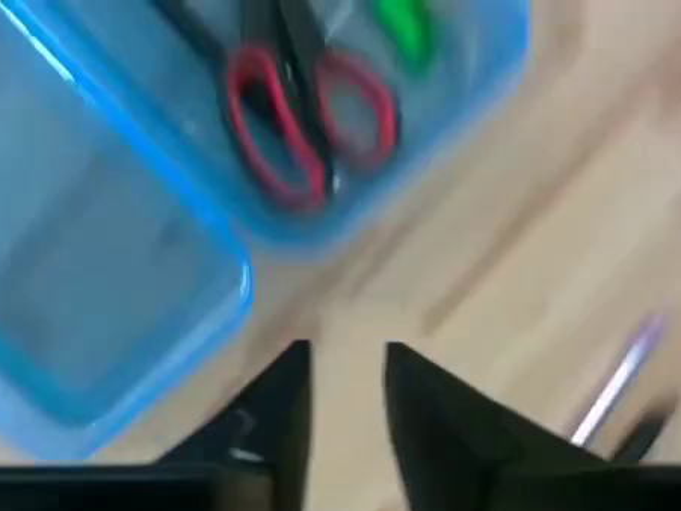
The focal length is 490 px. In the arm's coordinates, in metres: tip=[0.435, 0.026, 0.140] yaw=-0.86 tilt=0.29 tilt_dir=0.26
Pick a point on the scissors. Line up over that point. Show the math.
Scissors: at (281, 73)
Where the gripper would land: (290, 292)
Offset right in the image ≈ -0.006 m
Offset up in the image ≈ 0.097 m
Image right, in the arm's axes = (cos(yaw), sin(yaw)) = (cos(-0.86), sin(-0.86)) = (0.652, -0.758)
Image up, in the arm's axes = (-sin(yaw), cos(yaw)) = (0.758, 0.652)
Move = offset right × image right + offset up × image up = -0.006 × (0.652, -0.758) + 0.097 × (0.758, 0.652) = (0.070, 0.068) m
Target = tip + move = (0.435, 0.026) + (0.070, 0.068) = (0.505, 0.094) m
Length of the move = √(0.070² + 0.068²) = 0.098 m
Lined up to begin with (within 0.02 m)? 0.098 ≥ 0.02, so no
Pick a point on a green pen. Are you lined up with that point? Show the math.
Green pen: at (412, 50)
Where the gripper would land: (290, 292)
Offset right in the image ≈ 0.055 m
Offset up in the image ≈ 0.113 m
Image right, in the arm's axes = (cos(yaw), sin(yaw)) = (cos(-0.86), sin(-0.86)) = (0.652, -0.758)
Image up, in the arm's axes = (-sin(yaw), cos(yaw)) = (0.758, 0.652)
Move = offset right × image right + offset up × image up = 0.055 × (0.652, -0.758) + 0.113 × (0.758, 0.652) = (0.122, 0.032) m
Target = tip + move = (0.435, 0.026) + (0.122, 0.032) = (0.557, 0.058) m
Length of the move = √(0.122² + 0.032²) = 0.126 m
Lined up (within 0.02 m)? 0.126 ≥ 0.02, so no
